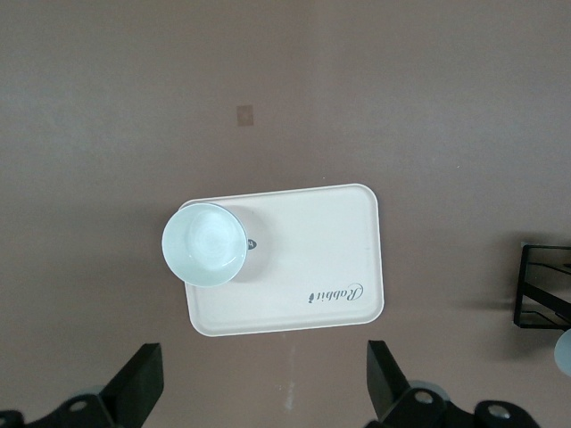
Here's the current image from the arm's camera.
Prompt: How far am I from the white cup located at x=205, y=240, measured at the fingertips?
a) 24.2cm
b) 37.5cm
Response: b

